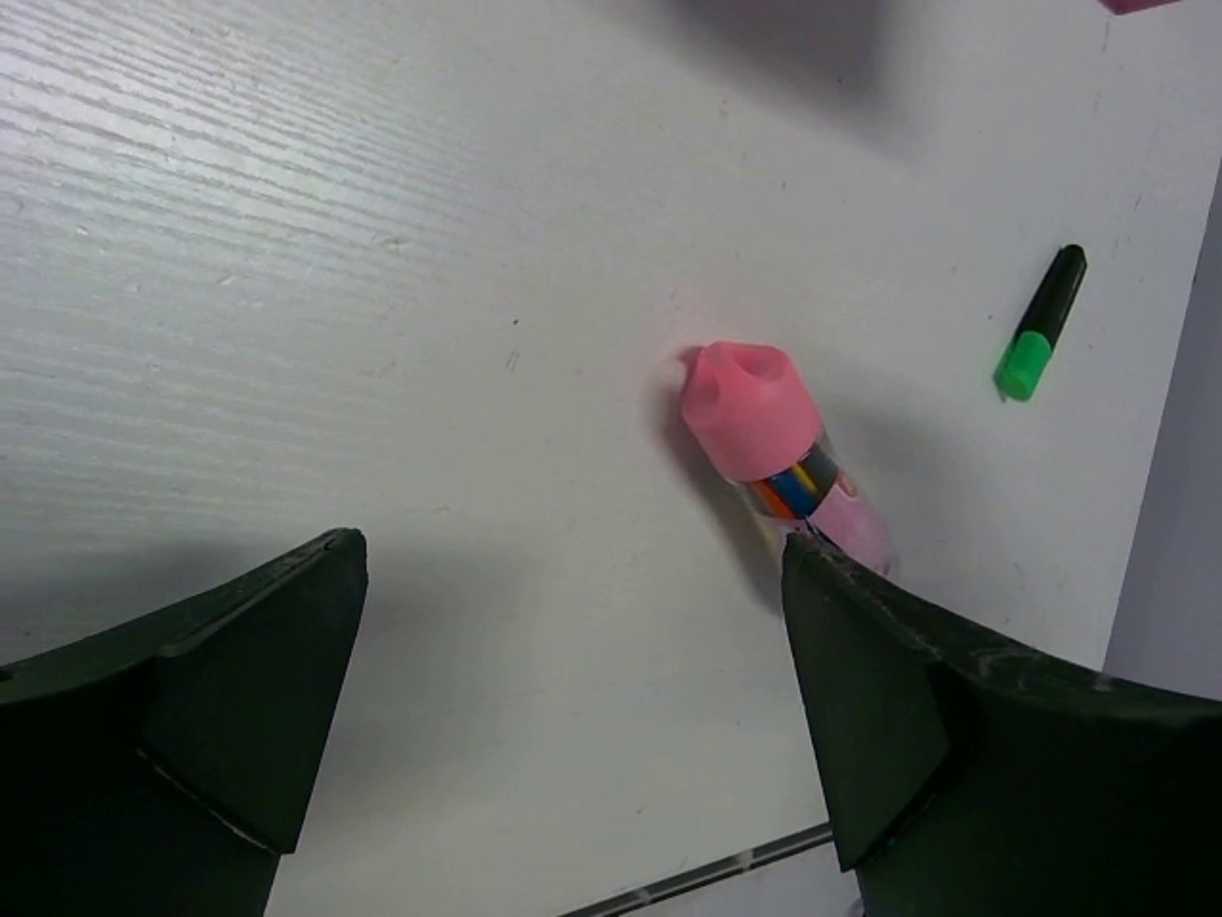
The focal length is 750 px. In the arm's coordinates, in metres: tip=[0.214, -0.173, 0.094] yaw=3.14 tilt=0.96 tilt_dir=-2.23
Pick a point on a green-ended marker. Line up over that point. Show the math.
Green-ended marker: at (1033, 344)
Going straight down, the gripper lands at: (388, 485)
Gap right in the picture: about 0.379 m
Gap up in the picture: about 0.035 m
Picture right, in the arm's axes = (cos(yaw), sin(yaw)) = (cos(3.14), sin(3.14)) = (-1.000, 0.002)
Picture up, in the arm's axes = (-sin(yaw), cos(yaw)) = (-0.002, -1.000)
Move = gap right * picture right + gap up * picture up = 0.379 * (-1.000, 0.002) + 0.035 * (-0.002, -1.000) = (-0.379, -0.034) m
Goal = tip + move = (0.214, -0.173) + (-0.379, -0.034) = (-0.165, -0.207) m
Length of the move = sqrt((-0.379)^2 + (-0.034)^2) = 0.381 m
Lined up before the move (within 0.02 m)? 0.381 >= 0.02, so no
